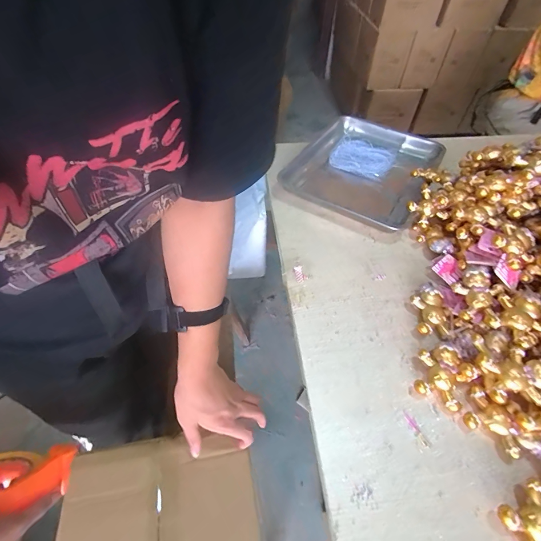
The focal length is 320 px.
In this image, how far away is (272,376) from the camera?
125.3 centimetres

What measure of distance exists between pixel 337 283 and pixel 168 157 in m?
0.490

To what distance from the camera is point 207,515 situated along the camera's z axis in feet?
1.455

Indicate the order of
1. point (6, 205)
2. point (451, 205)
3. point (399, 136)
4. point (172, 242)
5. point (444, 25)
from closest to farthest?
point (6, 205) → point (172, 242) → point (451, 205) → point (399, 136) → point (444, 25)

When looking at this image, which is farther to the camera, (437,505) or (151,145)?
(437,505)

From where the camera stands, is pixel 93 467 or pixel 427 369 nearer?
pixel 93 467

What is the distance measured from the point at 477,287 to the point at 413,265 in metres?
0.132

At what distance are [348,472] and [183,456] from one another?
245mm

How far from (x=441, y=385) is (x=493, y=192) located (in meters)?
0.386

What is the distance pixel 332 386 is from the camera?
1.776 feet

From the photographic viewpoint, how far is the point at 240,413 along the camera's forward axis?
18.86 inches

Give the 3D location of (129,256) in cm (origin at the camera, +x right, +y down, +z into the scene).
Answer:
(-16.8, -1.8, 37.8)

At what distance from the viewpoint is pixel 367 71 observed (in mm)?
1897

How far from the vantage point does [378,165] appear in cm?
89.6

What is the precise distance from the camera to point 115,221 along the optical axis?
286mm

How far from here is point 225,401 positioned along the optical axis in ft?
1.525

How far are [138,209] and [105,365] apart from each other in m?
0.348

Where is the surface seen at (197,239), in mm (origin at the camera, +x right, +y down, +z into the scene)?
(-91, -39, 392)

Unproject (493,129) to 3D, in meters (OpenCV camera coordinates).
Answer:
(0.825, -0.526, 1.196)

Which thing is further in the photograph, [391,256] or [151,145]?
[391,256]

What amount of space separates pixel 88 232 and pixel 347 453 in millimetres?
456

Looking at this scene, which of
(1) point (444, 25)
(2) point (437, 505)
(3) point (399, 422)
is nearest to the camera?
(2) point (437, 505)

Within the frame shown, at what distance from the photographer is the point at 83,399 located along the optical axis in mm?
534
